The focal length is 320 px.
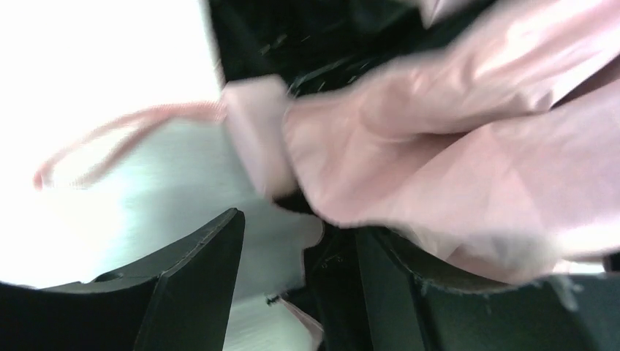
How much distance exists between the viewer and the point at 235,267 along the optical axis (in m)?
0.135

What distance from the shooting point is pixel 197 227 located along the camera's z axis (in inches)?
5.75

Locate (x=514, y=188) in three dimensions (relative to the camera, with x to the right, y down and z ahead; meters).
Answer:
(0.066, 0.003, 0.100)

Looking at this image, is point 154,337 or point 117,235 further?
point 117,235

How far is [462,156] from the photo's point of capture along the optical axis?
10.6 centimetres

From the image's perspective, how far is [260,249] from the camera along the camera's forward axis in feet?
0.526

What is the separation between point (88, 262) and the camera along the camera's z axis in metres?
0.130

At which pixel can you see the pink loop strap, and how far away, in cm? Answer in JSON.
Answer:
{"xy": [110, 135], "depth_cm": 12.6}

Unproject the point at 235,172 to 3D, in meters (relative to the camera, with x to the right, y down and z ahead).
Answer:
(-0.034, -0.003, 0.149)

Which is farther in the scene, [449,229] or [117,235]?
[117,235]

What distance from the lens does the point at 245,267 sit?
158 mm

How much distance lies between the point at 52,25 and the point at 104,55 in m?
0.018

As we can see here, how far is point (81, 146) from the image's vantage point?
0.404 ft

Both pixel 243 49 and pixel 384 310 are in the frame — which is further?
pixel 243 49

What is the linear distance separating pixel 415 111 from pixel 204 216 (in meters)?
0.102

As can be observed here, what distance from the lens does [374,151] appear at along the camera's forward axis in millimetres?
120

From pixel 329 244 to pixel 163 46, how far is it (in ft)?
0.401

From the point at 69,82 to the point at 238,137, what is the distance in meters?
0.067
